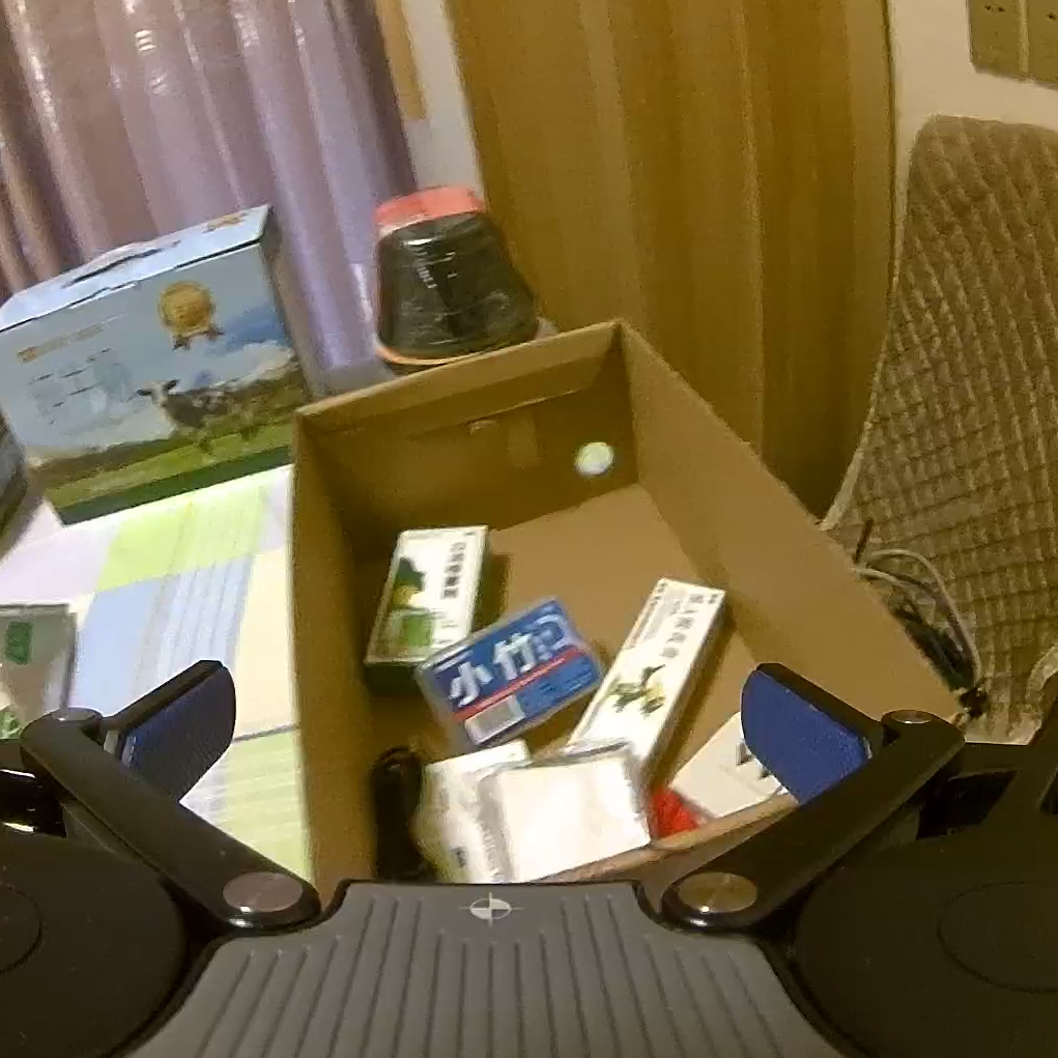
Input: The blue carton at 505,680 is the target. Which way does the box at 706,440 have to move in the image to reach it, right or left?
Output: left
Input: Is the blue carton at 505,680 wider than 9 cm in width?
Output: no
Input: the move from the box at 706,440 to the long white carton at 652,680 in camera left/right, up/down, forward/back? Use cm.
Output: left 3.0, down 12.0, back 1.4
